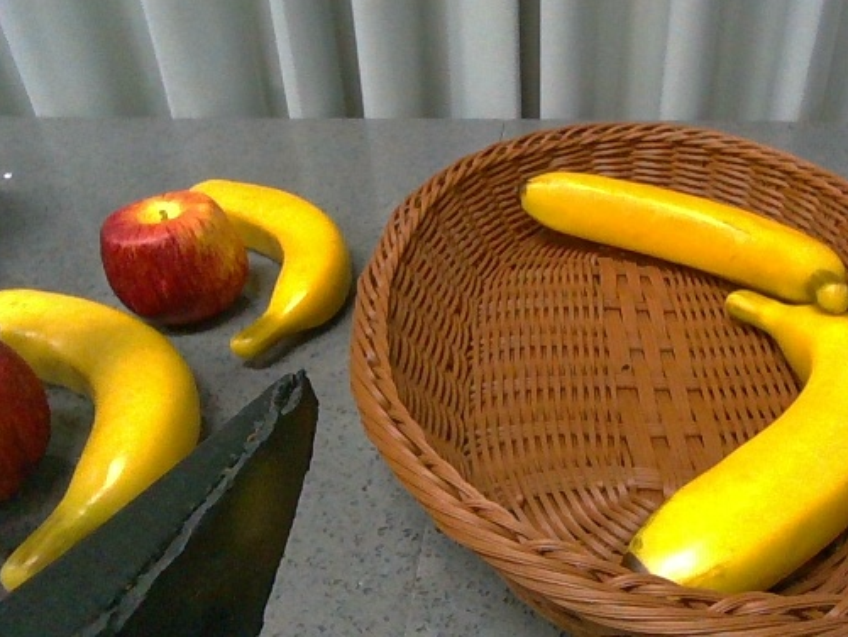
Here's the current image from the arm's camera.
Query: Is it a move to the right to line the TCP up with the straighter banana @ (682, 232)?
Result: yes
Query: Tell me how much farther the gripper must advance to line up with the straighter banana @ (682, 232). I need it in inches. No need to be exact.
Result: 10 inches
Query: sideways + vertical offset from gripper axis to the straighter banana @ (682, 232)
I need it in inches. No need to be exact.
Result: right: 3 inches; down: 4 inches
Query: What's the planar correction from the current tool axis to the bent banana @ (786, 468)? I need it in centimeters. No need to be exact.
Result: right: 8 centimeters; down: 10 centimeters
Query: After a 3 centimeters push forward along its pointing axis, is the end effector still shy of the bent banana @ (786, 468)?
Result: yes
